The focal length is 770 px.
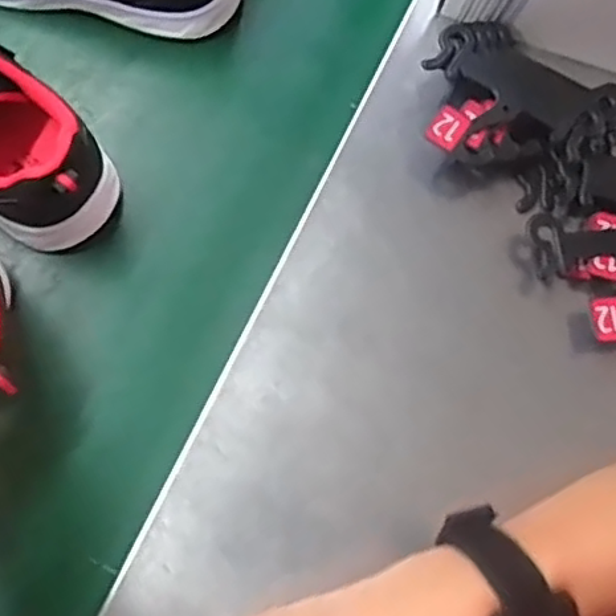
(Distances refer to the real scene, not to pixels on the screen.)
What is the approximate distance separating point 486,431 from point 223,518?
141mm

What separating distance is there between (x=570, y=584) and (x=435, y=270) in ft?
0.592

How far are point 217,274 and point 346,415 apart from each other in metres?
0.111

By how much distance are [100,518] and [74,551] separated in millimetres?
20

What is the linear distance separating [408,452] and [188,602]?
0.422 ft

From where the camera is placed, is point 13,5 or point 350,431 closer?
point 350,431

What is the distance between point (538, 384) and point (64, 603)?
26.9cm

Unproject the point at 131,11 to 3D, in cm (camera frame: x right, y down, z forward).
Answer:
(-10.9, -18.3, 45.5)

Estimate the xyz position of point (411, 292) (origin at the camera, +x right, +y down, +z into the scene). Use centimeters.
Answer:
(5.7, -0.9, 42.8)

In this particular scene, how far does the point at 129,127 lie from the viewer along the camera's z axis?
0.456m

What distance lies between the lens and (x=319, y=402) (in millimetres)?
405

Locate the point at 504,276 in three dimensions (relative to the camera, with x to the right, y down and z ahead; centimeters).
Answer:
(11.1, -1.9, 44.4)

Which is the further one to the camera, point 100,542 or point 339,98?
point 339,98

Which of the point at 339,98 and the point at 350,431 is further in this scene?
the point at 339,98

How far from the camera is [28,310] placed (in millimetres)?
426

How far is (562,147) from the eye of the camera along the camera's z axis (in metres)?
0.429

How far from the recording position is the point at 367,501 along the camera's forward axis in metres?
0.396

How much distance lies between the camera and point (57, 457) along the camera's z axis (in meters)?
0.411

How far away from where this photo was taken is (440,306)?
0.429 metres

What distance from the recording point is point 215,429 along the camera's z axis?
39.6cm

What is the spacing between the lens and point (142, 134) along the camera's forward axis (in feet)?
1.505
